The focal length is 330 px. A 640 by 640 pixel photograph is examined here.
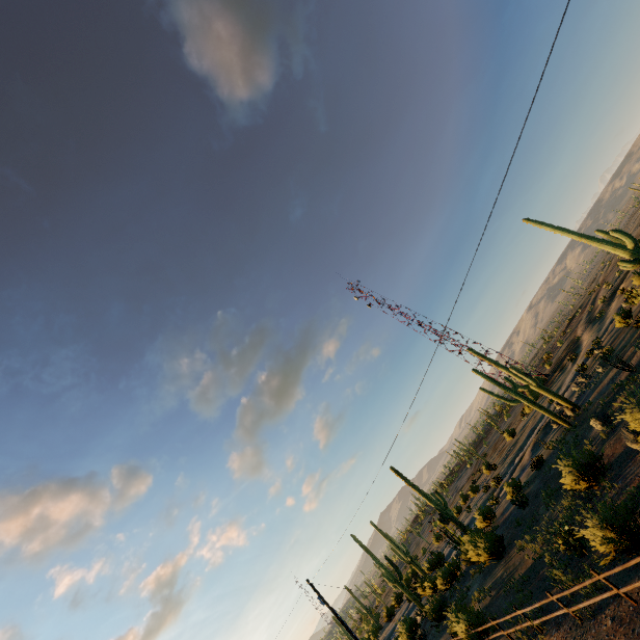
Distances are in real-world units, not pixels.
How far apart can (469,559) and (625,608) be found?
2066 centimetres

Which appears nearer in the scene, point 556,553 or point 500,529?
point 556,553

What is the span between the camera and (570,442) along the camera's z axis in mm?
24288

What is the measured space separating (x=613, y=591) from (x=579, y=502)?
8870mm

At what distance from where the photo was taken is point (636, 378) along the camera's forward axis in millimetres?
20088

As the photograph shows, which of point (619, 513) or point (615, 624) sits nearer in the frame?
point (615, 624)

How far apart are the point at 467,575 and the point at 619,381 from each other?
744 inches

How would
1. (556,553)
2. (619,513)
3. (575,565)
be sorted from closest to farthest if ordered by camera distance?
(619,513)
(575,565)
(556,553)

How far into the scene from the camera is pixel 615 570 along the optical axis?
8.43 meters

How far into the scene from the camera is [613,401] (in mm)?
21571

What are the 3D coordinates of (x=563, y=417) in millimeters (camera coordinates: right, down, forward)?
(21510, 8549, 29160)

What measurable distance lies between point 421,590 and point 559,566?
32.0m

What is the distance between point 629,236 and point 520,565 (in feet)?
66.8

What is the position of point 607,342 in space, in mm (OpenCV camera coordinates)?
(32042, 2506, 36872)

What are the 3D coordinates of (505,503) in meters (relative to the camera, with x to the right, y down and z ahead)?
(17.10, 16.80, 30.39)

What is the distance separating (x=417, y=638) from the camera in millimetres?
27005

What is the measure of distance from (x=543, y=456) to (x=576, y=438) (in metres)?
6.53

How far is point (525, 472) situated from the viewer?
31.2 metres

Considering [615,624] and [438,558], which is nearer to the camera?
[615,624]

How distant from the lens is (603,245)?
2150 cm

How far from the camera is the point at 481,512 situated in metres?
29.4

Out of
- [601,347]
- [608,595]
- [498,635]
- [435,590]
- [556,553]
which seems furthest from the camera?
[601,347]

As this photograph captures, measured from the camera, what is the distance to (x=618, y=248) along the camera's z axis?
827 inches
